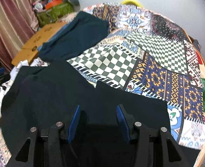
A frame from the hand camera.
**distance from camera to the patchwork quilt at (x=166, y=64)? A rough figure will do.**
about 26 cm

**Along the viewing direction, how far away is point (x=69, y=24)? A rough figure will do.**
about 36 cm

**Estimate the distance between the camera and point (x=48, y=26). A rough figure will do.**
about 61 cm

**If I drew a straight line from the patchwork quilt at (x=166, y=64) to point (x=69, y=24), how long would it be? A rough figure will do.**
about 47 cm

**26 cm — is point (x=76, y=28) closer than that to the camera? (Y/N)**
N

**Depth to point (x=141, y=25), please. A rough figure will do.**
about 38 cm

**Compared with point (x=114, y=42), is point (x=125, y=77) farther from the camera? (Y/N)**
N

